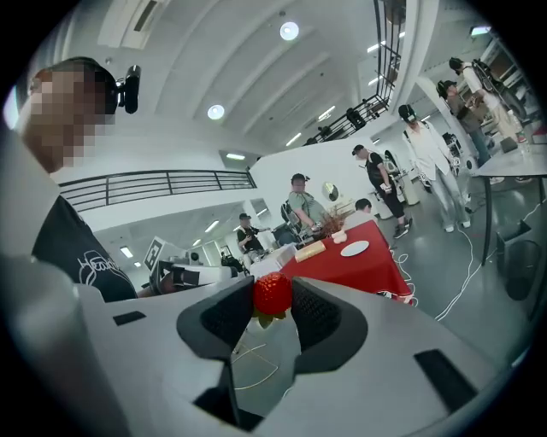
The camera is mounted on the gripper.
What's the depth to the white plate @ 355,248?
Approximately 23.7 in.
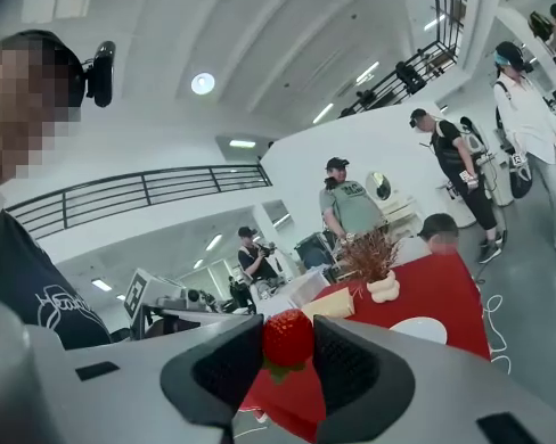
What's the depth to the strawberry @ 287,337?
Approximately 3.7 in.
